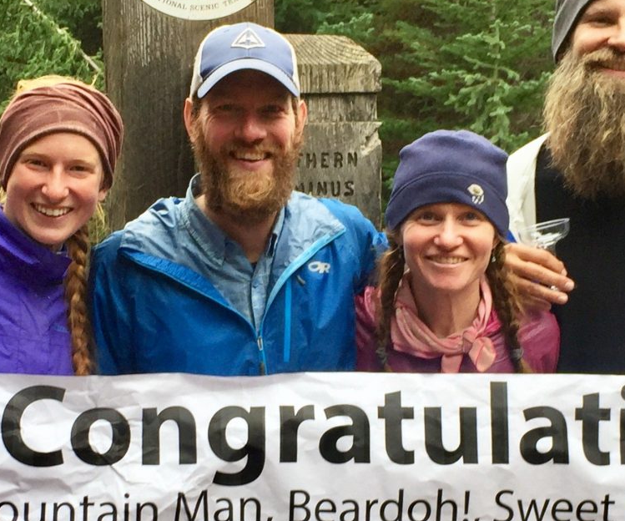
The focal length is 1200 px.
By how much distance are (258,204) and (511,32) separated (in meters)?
9.98

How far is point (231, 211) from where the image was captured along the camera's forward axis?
2821mm

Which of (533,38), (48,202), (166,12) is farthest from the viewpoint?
(533,38)

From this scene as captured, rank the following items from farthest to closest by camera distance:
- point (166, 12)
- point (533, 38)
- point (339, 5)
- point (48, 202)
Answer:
point (339, 5)
point (533, 38)
point (166, 12)
point (48, 202)

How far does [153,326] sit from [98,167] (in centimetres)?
39

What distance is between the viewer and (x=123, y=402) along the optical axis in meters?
2.83

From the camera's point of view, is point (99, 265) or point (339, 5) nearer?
point (99, 265)

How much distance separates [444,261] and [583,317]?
1.63 ft

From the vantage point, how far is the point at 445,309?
287cm

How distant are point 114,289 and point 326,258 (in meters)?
0.51

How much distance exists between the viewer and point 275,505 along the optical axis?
113 inches

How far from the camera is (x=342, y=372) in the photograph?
2.85m

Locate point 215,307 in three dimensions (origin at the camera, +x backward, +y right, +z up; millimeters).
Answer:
(-2828, -227, -112)

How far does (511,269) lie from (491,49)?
9.81m

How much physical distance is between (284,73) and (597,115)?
0.81m

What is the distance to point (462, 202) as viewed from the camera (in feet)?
9.13

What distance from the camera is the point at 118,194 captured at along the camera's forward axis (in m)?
3.96

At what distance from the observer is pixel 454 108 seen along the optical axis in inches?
549

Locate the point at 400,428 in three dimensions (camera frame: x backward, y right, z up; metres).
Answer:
(-2.87, 0.21, -0.41)

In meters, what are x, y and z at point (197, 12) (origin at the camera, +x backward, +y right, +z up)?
(-3.81, -0.36, 0.76)

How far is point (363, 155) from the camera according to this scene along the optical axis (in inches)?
173

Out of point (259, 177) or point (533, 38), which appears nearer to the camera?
point (259, 177)

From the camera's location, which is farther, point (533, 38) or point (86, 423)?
point (533, 38)
